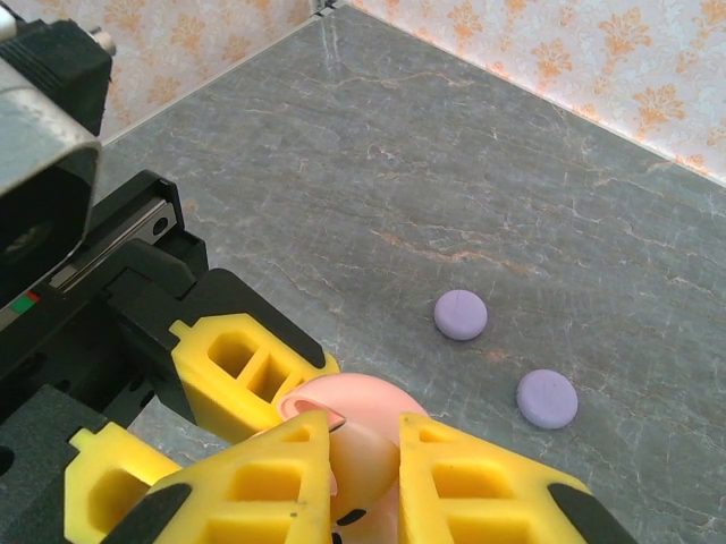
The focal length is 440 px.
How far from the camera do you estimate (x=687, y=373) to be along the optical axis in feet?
1.288

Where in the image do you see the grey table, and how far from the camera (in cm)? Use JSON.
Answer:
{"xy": [567, 170], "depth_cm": 52.6}

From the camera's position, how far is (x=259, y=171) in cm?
54.8

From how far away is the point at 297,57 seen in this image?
0.671m

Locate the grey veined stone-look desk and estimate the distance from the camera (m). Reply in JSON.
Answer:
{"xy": [477, 170], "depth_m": 0.531}

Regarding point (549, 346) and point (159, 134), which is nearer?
point (549, 346)

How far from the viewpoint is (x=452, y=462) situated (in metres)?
0.070

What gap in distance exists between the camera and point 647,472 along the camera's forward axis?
1.159 feet

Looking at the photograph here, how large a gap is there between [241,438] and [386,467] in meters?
0.042

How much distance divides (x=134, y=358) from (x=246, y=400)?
41mm

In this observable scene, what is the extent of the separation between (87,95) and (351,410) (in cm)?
8.0

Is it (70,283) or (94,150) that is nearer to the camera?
(94,150)

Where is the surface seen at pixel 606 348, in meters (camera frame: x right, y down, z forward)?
(0.221, 0.074, 0.408)

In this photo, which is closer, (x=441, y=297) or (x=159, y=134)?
(x=441, y=297)

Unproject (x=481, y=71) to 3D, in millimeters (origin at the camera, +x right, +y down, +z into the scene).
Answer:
(163, -282, 632)

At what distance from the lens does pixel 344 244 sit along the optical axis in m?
0.484

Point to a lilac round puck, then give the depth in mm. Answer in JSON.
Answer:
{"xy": [461, 314], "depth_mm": 414}

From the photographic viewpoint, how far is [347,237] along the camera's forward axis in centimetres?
48.8

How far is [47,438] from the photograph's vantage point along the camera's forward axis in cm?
8.7

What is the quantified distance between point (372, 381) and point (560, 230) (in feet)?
1.418
